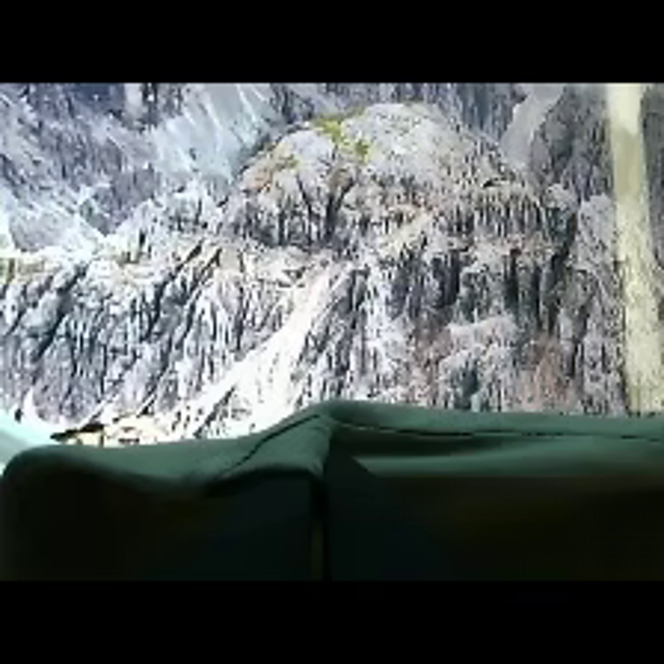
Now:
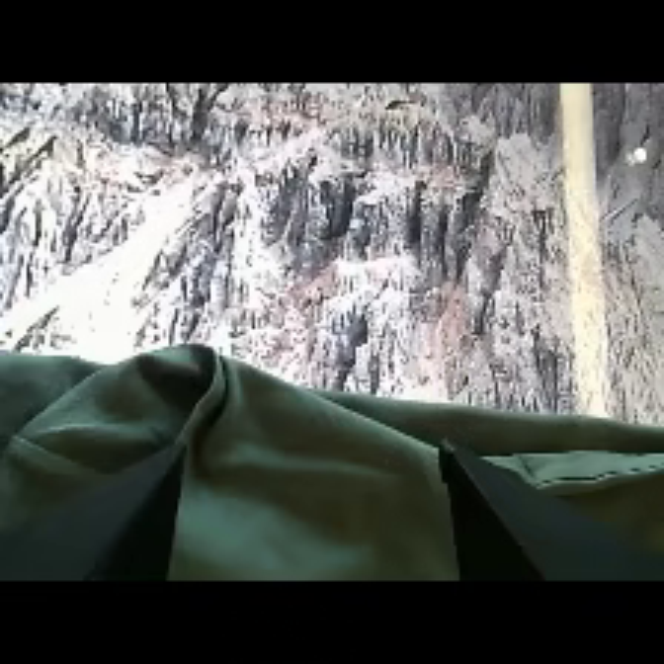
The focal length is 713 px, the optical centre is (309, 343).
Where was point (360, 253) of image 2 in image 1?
[468, 316]
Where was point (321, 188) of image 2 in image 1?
[432, 264]
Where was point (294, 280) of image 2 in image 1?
[416, 345]
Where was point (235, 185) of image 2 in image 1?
[363, 271]
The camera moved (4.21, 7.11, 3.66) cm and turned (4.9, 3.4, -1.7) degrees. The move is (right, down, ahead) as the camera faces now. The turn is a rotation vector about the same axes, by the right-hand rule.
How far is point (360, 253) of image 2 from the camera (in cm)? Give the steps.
Same point in image 1: (468, 316)
Lens distortion: small
With the camera's turn undone = (468, 316) rotated by (-4.9, -3.4, 1.7) degrees = (424, 381)
Disparity in y = 381 - 253 = 128 px
Pixels from centre = 381 - 343 = 38 px
Depth = (focal length * move down - pixels from centre * move ahead) / disparity = (713 * 7.11 - 38 * 3.66) / 128 = (5069.43 - 139.08) / 128 = 4930.35 / 128 = 38.5 cm
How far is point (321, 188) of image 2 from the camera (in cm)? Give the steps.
Same point in image 1: (432, 264)
Lens distortion: small
With the camera's turn undone = (432, 264) rotated by (-4.9, -3.4, 1.7) degrees = (390, 329)
Disparity in y = 329 - 188 = 141 px
Pixels from centre = 329 - 343 = -14 px
Depth = (focal length * move down - pixels from centre * move ahead) / disparity = (713 * 7.11 - (-14) * 3.66) / 141 = (5069.43 - (-51.24)) / 141 = 5120.67 / 141 = 36.3 cm
